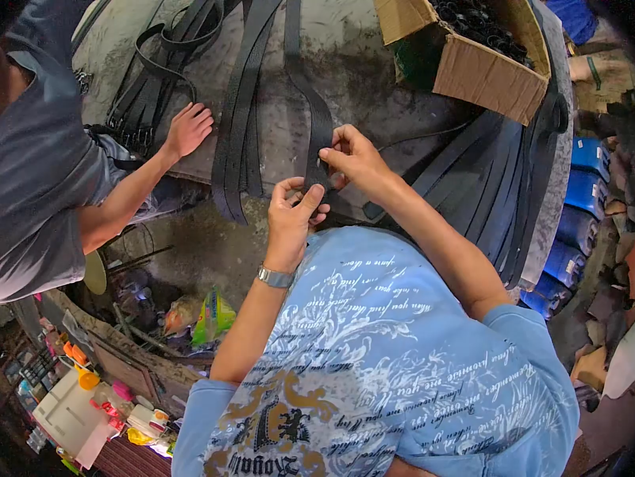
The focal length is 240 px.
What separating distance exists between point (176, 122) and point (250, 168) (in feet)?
0.72

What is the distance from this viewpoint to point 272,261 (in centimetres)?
34.5

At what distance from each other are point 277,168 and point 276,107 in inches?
5.49

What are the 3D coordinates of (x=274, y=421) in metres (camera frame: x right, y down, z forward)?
(-0.034, 0.148, 0.155)

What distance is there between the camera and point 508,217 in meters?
0.46

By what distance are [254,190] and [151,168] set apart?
0.23m

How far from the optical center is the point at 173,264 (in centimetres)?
142.0

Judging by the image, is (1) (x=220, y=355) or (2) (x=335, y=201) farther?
(2) (x=335, y=201)

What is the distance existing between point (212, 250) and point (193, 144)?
102.3cm

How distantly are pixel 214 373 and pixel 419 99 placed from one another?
65.5 centimetres

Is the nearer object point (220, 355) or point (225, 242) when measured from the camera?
point (220, 355)

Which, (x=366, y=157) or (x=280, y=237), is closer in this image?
(x=366, y=157)

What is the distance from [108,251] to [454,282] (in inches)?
73.22

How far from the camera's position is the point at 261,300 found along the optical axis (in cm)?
34.1

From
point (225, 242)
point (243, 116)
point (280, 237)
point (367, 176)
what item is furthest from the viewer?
point (225, 242)

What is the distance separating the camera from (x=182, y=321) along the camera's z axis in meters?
1.07

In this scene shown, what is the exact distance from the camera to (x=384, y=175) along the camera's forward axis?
31.3cm

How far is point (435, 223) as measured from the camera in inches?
12.15

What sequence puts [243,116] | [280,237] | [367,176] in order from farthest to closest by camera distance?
[243,116] → [280,237] → [367,176]

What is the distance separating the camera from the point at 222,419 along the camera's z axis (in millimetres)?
170

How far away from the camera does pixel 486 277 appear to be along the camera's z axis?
11.41 inches

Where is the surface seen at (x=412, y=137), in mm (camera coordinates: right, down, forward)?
(208, -221, 470)

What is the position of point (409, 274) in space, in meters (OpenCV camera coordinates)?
(0.114, 0.044, 0.287)
